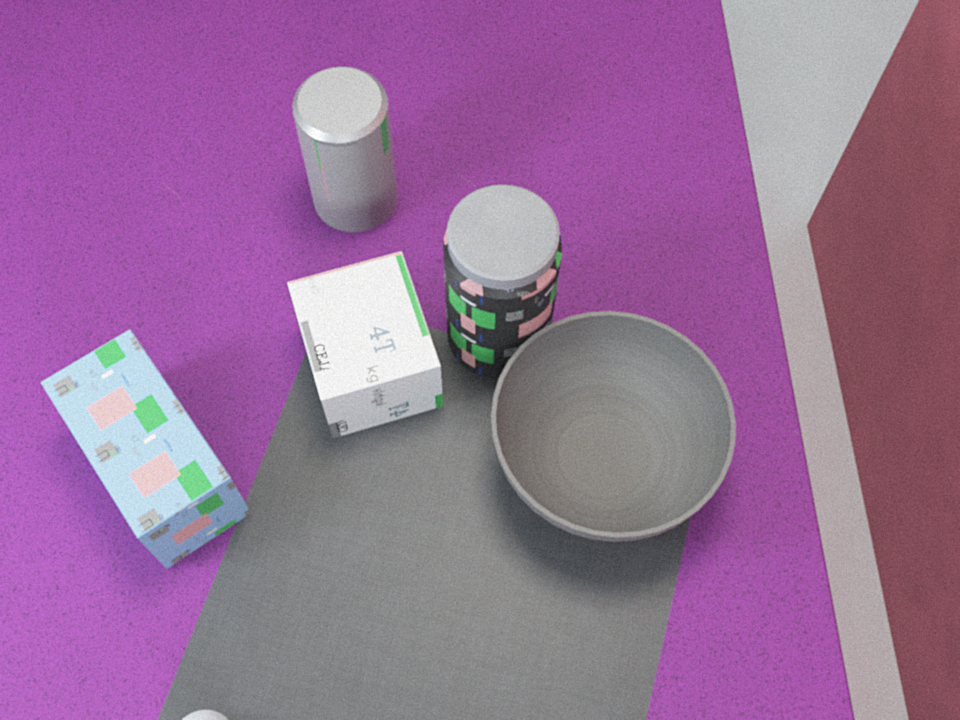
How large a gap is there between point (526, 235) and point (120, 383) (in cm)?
28.3

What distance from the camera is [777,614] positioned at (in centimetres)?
73.8

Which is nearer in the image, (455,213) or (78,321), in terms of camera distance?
(455,213)

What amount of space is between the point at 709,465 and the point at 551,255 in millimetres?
181

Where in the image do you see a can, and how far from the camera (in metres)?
(347, 147), 0.763 metres

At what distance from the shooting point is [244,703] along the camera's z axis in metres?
0.711

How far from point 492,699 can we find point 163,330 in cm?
36.1

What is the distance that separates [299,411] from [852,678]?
84.5 cm

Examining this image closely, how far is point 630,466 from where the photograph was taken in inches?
30.63

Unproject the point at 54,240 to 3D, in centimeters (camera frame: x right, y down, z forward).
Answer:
(-33.0, -9.3, 86.1)

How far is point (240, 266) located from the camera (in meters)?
0.852

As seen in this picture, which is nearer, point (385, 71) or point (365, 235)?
point (365, 235)

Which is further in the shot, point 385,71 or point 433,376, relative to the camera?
point 385,71

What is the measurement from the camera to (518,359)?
746 mm

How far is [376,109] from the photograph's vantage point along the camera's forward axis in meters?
0.765

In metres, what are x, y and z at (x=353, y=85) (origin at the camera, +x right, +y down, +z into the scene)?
(-0.088, -0.191, 0.774)

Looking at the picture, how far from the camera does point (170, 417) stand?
71.7 cm

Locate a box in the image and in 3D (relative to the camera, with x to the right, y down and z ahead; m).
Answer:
(367, 344), at (-0.076, -0.010, 0.746)

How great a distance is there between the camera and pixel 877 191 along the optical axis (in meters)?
1.328
